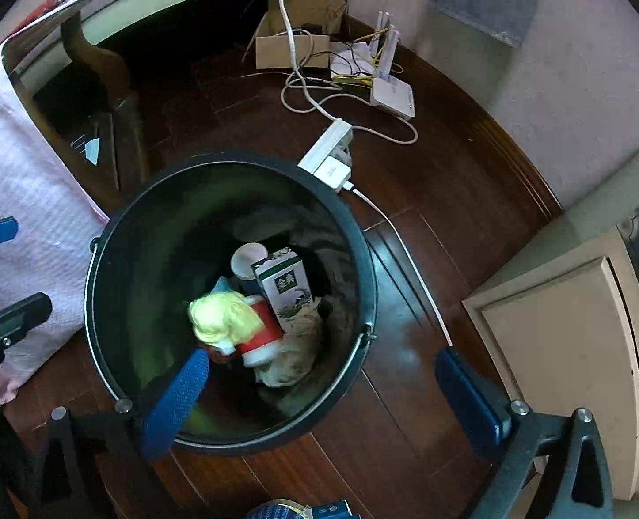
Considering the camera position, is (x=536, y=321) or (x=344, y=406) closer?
(x=536, y=321)

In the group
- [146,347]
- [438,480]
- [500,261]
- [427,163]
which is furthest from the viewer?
[427,163]

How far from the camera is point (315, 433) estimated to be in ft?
1.162

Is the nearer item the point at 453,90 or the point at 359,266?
the point at 359,266

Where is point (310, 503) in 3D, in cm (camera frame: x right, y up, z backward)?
(-1.4, -39.7, -30.9)

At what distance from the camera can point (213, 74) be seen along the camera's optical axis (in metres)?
0.624

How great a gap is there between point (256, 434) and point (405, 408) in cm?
31.6

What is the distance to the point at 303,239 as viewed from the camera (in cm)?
30.9

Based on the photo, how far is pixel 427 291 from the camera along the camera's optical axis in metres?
0.440

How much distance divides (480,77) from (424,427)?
76.4cm

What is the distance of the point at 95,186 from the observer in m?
0.210

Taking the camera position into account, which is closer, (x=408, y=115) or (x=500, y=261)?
(x=500, y=261)

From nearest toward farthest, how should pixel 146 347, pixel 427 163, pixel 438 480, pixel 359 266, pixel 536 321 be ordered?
pixel 359 266 < pixel 146 347 < pixel 536 321 < pixel 438 480 < pixel 427 163

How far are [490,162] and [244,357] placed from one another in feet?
2.231

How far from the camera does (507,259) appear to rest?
1.551 feet

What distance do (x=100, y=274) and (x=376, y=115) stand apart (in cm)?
61.9

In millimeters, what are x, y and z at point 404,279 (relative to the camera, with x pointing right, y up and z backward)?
(145, -34, -445)

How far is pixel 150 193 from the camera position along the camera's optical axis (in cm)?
20.8

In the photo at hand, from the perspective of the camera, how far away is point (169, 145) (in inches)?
20.65

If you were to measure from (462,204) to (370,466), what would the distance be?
52.7cm

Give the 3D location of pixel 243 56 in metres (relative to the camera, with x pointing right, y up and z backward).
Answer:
(-0.215, 0.583, -0.594)

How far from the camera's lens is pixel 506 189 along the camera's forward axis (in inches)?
21.01

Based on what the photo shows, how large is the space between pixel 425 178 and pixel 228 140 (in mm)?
428
